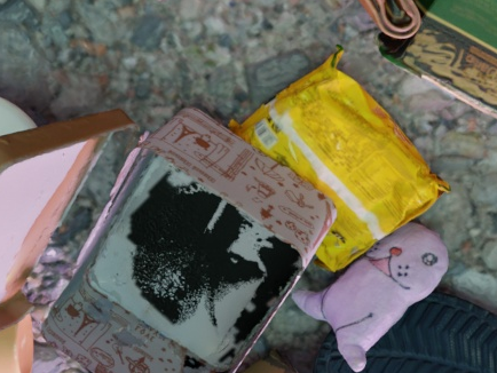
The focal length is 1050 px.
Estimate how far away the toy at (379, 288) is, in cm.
72.4
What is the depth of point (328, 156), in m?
0.686
